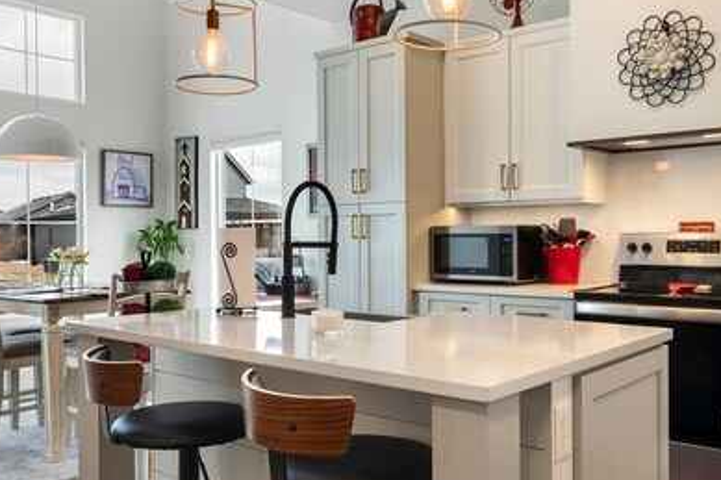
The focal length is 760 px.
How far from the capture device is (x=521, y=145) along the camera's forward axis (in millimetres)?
4069

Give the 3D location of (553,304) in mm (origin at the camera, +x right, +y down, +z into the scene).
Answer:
(924, 312, 3661)

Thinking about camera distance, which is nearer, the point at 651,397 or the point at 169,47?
the point at 651,397

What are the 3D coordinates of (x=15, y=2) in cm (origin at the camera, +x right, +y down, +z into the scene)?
(-263, -181, 584)

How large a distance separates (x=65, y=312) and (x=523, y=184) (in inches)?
101

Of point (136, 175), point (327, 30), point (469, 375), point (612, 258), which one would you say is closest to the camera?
point (469, 375)

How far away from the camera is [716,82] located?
3.30 m

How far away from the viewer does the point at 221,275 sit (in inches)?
98.6

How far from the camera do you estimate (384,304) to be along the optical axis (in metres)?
4.26

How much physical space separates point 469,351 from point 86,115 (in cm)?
529

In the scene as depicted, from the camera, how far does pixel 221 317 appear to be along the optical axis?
2.48 metres

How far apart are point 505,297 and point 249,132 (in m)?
3.12

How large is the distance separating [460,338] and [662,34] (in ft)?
7.04

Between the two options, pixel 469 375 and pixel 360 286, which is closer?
pixel 469 375

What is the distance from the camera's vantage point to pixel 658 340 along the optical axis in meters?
2.04

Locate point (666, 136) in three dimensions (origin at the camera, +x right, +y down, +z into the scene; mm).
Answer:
(1393, -471, 3494)

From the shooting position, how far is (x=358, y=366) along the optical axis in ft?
5.17

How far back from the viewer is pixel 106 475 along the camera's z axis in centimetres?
241

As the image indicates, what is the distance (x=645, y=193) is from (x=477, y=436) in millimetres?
2863

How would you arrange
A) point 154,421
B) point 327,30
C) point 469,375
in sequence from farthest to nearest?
point 327,30 > point 154,421 > point 469,375

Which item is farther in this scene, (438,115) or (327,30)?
(327,30)

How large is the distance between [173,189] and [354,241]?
2.97 meters

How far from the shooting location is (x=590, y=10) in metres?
3.66
